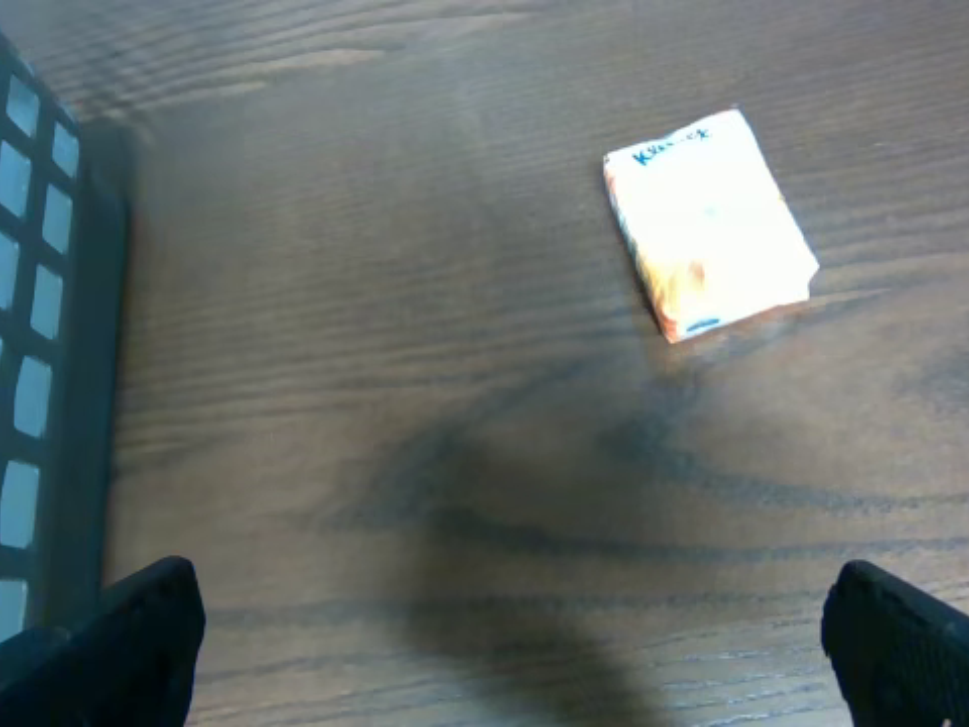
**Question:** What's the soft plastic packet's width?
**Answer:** 5.4 cm.

